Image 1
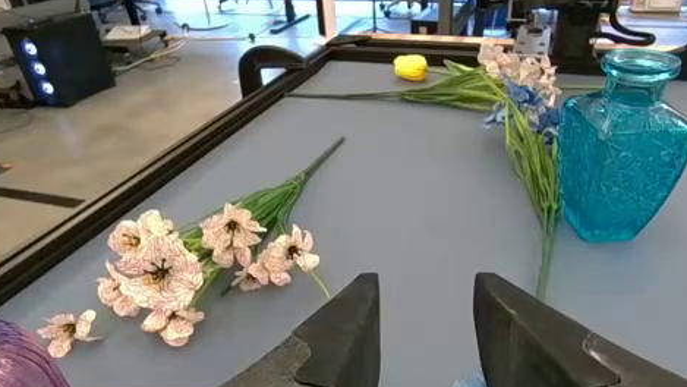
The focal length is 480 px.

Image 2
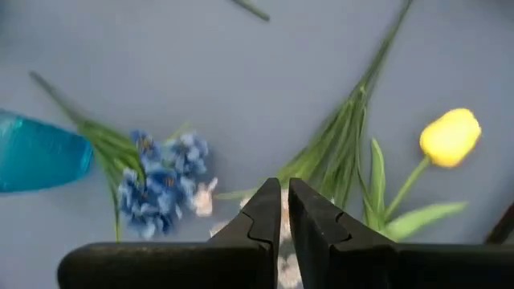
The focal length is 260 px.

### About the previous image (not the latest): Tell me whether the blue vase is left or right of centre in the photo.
right

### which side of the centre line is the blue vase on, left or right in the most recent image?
left

